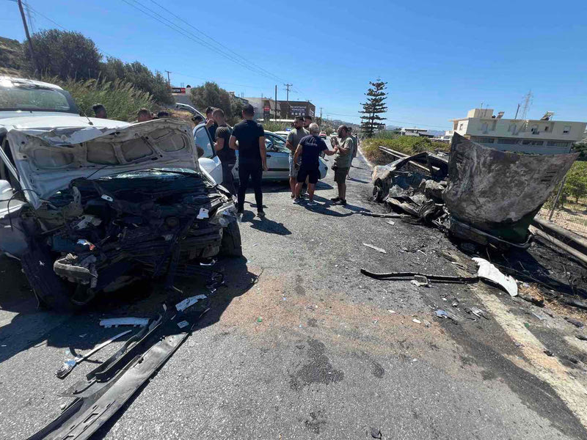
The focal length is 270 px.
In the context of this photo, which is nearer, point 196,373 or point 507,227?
point 196,373

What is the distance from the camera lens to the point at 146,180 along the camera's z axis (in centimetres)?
333

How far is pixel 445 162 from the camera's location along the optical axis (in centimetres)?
601

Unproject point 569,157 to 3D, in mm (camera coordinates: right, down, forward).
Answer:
(3782, -860, 3511)

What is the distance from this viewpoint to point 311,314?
8.88 feet

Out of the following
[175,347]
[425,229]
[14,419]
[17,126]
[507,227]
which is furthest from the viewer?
[425,229]

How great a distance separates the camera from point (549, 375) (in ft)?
6.93

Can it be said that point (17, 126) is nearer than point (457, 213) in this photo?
Yes

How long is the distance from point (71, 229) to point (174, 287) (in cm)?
102

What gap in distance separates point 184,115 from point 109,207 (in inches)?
974

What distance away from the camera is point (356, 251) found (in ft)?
13.8

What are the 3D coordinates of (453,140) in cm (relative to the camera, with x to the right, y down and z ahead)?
(260, -129, 423)

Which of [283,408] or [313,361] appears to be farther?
[313,361]

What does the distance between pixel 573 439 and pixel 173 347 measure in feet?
9.18

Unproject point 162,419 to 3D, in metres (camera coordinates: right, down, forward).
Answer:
(-0.79, 1.21, 1.67)

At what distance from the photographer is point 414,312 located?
2.83 metres

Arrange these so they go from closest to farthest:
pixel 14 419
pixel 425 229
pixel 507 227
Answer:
pixel 14 419
pixel 507 227
pixel 425 229

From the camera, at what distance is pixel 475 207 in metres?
4.10

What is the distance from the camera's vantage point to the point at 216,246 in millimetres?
3063

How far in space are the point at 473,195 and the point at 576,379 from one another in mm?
2668

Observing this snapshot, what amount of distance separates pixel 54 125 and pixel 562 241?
7.39m

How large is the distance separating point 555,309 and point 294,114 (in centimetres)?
7039

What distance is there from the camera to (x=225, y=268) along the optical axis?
139 inches
